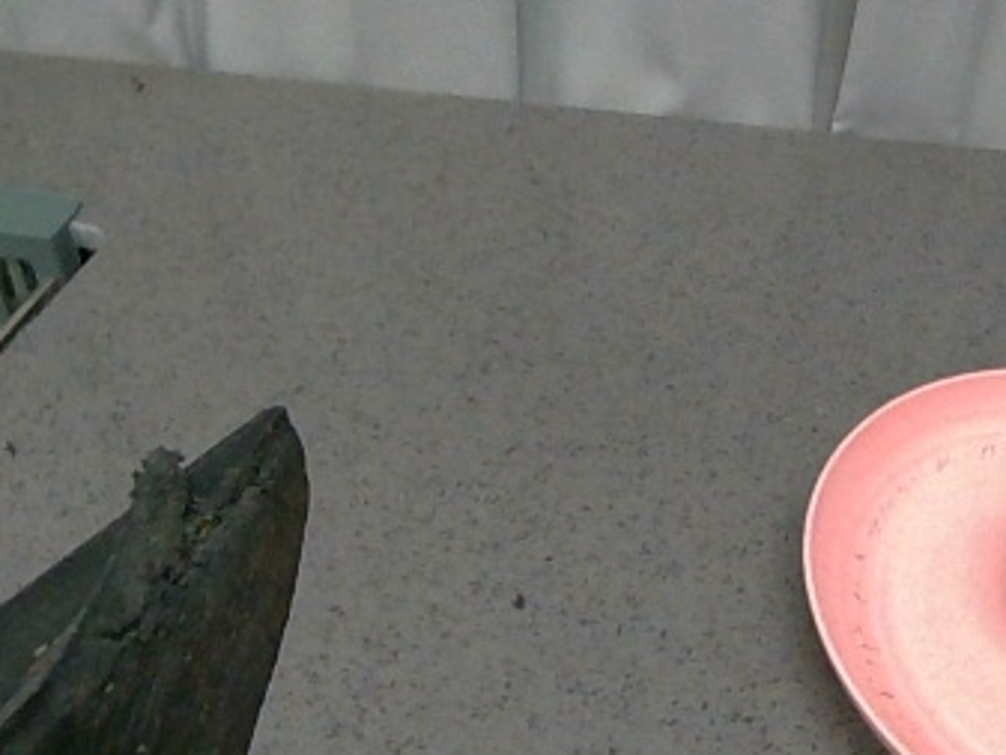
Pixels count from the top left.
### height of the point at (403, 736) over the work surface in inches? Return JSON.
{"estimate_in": 0.0}

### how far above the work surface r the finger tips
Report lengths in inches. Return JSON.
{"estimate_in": 11.2}

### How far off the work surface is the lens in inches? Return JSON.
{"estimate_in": 14.0}

